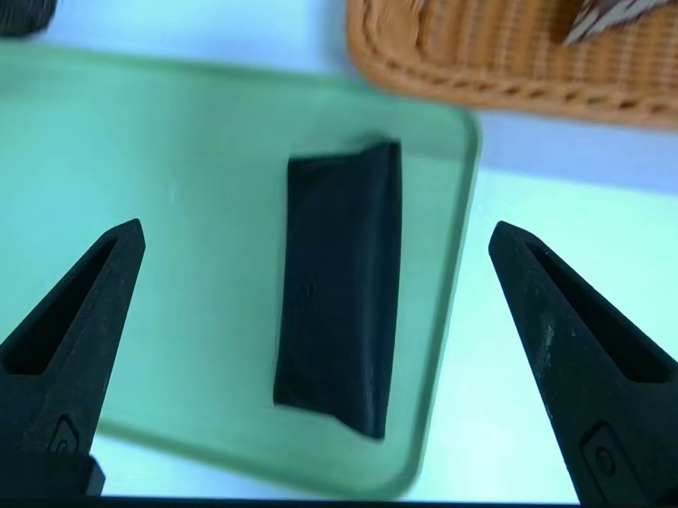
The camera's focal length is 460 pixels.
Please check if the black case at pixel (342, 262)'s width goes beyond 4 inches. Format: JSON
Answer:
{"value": false}
